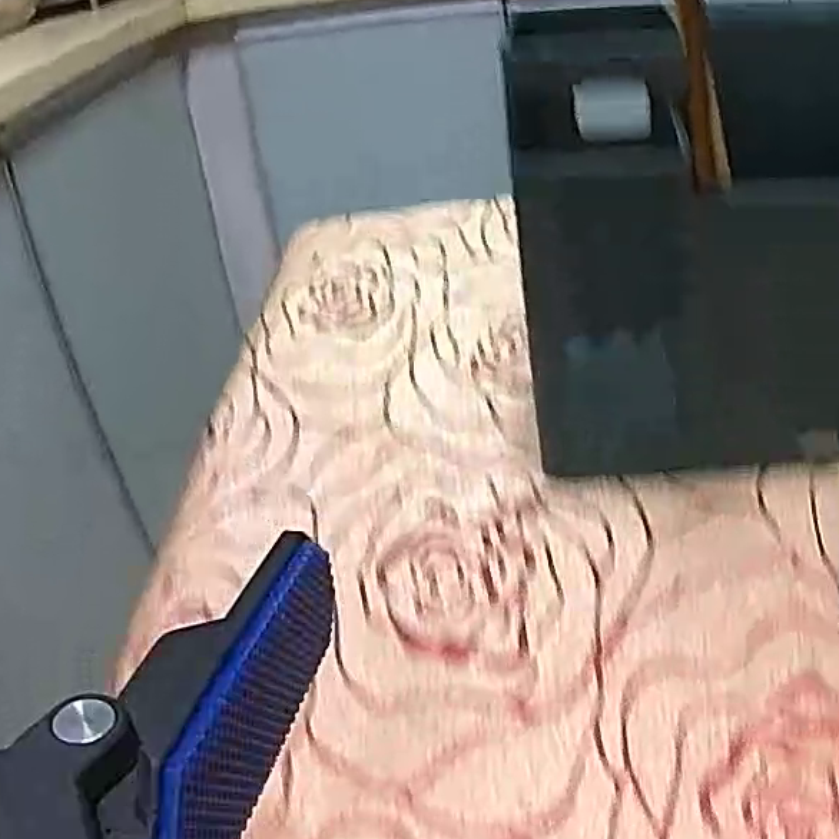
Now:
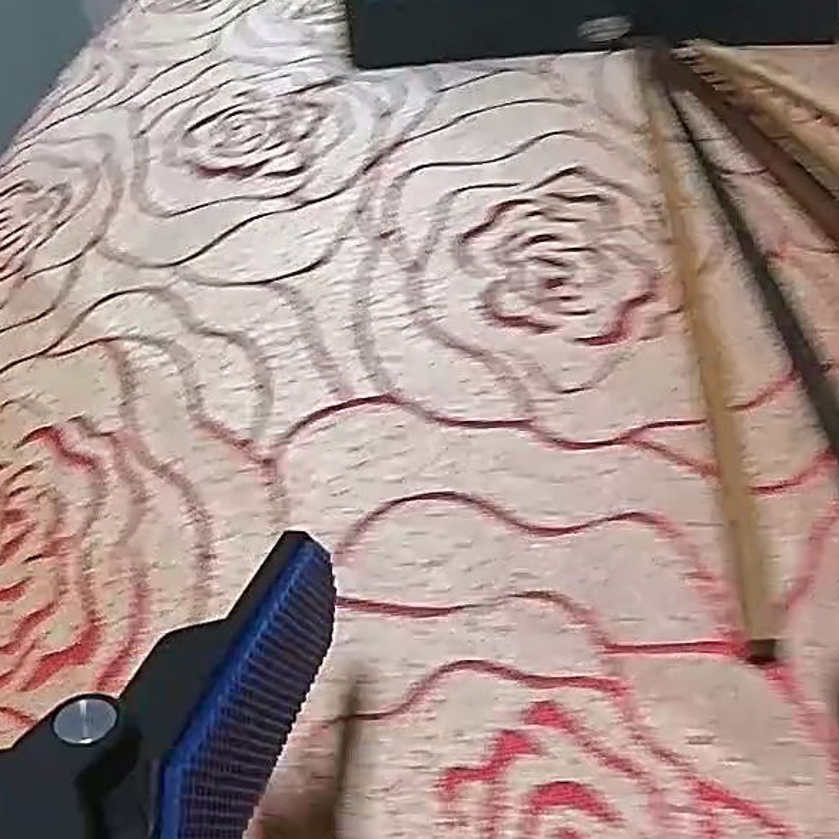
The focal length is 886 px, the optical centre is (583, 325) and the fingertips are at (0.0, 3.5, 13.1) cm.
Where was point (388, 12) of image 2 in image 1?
[586, 380]
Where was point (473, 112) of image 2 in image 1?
[693, 577]
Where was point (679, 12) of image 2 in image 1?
out of view
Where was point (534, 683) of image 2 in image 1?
out of view
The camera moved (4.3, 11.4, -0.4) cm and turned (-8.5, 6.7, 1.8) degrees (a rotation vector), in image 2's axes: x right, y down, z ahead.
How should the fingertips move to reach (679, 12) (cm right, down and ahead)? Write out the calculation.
Match in image 1: out of view, so can't triangulate
Depth by eye ≈ 33.8 cm
Right of the camera ≈ 3.8 cm
Down from the camera ≈ -12.5 cm
Offset = (right, down, depth) − fingertips = (3.8, -12.5, 33.8) − (0.0, 3.5, 13.1) = (3.8, -16.0, 20.7) cm
Would the fingertips close on that exact spot? no
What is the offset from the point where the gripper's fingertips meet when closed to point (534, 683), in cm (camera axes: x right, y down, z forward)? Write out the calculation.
Match in image 1: out of view, so can't triangulate
Depth by eye ≈ 13.3 cm
Right of the camera ≈ -0.8 cm
Down from the camera ≈ 5.7 cm
Offset = (right, down, depth) − fingertips = (-0.8, 5.7, 13.3) − (0.0, 3.5, 13.1) = (-0.8, 2.2, 0.2) cm
Would the fingertips close on that exact spot? no
